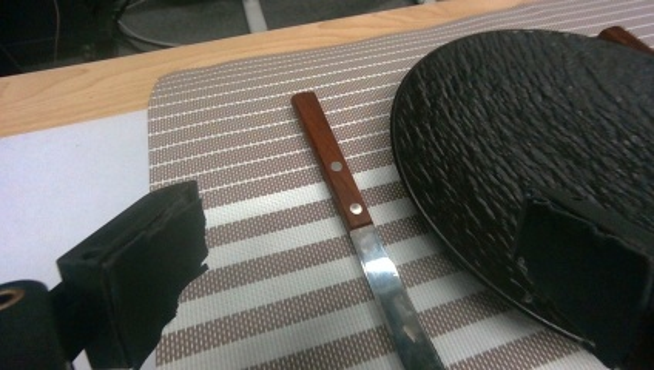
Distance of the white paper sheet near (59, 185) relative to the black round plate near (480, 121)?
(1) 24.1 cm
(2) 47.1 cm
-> 1
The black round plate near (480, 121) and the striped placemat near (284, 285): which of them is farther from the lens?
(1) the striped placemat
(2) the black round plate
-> 2
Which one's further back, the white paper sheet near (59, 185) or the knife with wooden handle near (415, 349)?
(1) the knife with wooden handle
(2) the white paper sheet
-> 2
